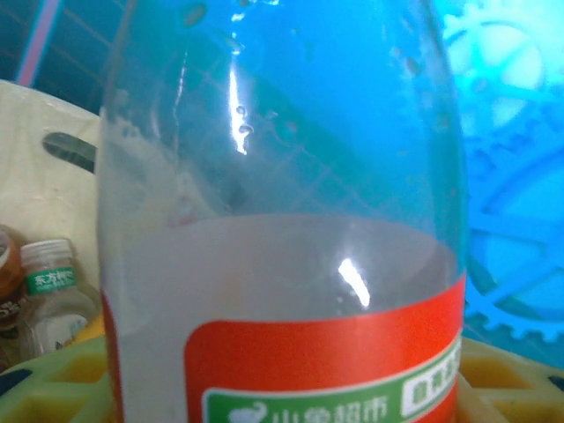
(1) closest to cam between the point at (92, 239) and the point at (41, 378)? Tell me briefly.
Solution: The point at (41, 378).
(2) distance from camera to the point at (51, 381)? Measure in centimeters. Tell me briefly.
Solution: About 6.0 centimetres.
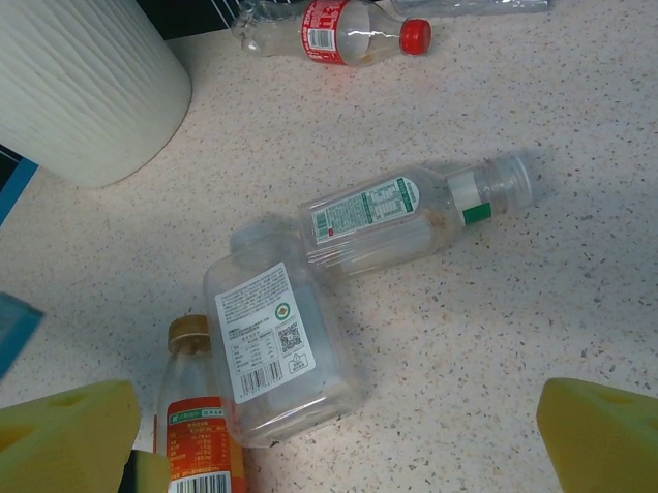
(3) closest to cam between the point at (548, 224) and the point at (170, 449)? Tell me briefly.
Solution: The point at (170, 449).
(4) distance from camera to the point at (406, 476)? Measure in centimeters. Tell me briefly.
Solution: About 25.1 centimetres.
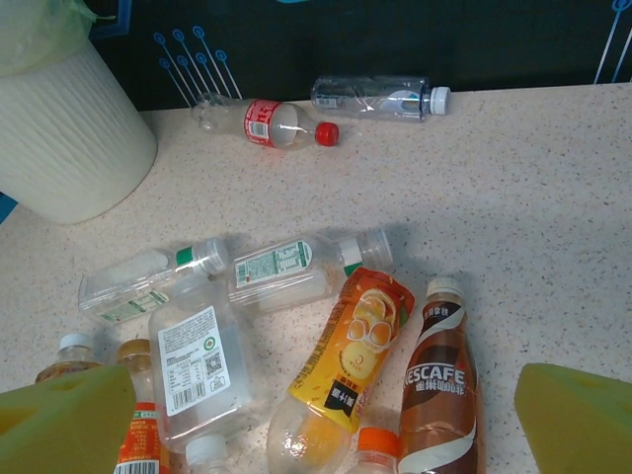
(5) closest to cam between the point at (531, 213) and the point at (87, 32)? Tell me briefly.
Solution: The point at (531, 213).
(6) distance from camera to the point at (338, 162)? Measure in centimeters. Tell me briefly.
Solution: About 50.5 centimetres.
